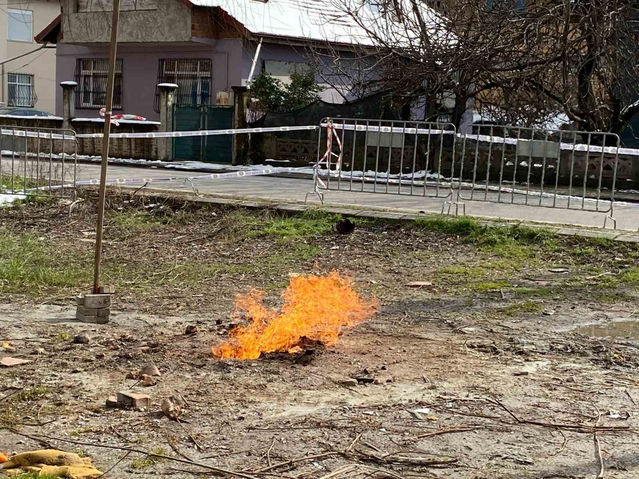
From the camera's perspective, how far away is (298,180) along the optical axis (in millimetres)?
19281

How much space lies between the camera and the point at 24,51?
44.4m

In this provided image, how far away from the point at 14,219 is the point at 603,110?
46.1ft

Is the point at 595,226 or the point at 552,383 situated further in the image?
the point at 595,226

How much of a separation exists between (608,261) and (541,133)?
7.08 metres

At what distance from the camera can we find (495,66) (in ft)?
60.9

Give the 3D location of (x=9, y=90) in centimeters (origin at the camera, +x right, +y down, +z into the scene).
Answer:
(-1644, -791, 4359)

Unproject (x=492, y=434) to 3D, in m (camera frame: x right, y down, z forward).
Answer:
(0.85, 0.96, 4.06)

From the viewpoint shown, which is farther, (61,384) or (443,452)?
(61,384)

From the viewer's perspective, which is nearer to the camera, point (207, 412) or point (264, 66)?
point (207, 412)

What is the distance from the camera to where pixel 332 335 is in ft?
19.1

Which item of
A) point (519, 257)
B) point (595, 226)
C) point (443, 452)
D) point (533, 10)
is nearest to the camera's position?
point (443, 452)

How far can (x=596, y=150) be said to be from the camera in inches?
619

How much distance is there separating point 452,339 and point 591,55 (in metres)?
13.4

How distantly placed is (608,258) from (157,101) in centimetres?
2288

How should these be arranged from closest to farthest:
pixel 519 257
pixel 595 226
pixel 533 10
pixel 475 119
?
pixel 519 257
pixel 595 226
pixel 533 10
pixel 475 119

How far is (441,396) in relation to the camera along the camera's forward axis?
15.3 ft

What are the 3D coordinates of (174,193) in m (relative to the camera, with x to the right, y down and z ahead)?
(-2.29, -0.73, 12.98)

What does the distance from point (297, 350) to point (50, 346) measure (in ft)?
5.46

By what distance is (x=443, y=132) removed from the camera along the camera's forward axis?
491 inches

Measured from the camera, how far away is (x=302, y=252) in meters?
9.54

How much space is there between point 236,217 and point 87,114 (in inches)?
876

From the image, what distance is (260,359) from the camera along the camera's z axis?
527 cm
